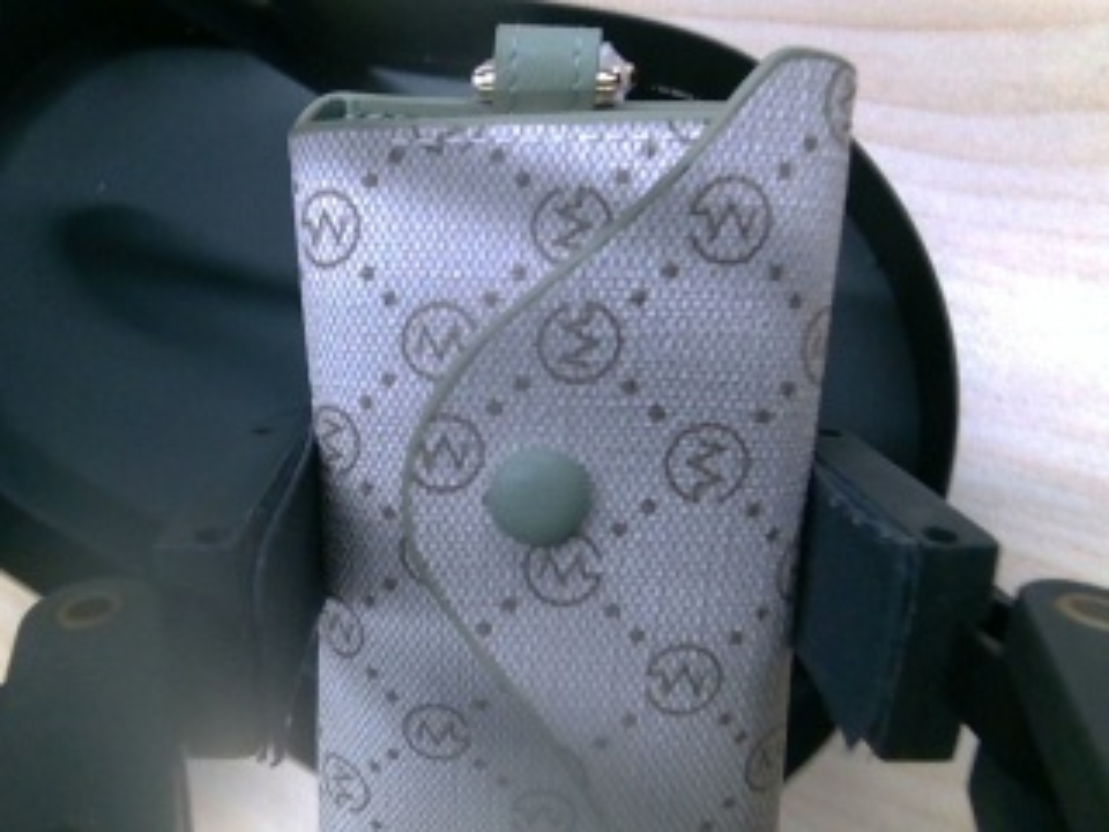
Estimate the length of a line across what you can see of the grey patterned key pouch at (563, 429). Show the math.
True span ≈ 5.3 cm
Endpoints: (317, 429), (812, 429)
Span in pixels = 812 − 317 = 495 px
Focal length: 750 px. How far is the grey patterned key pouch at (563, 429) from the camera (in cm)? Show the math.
Depth = focal length × true span ÷ span in pixels = 750 × 5.3 ÷ 495 = 8.0 cm
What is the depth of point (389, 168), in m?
0.075
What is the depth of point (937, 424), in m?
0.116
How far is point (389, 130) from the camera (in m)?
0.074
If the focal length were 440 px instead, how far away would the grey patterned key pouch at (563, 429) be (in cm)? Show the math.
Depth = focal length × true span ÷ span in pixels = 440 × 5.3 ÷ 495 = 4.7 cm
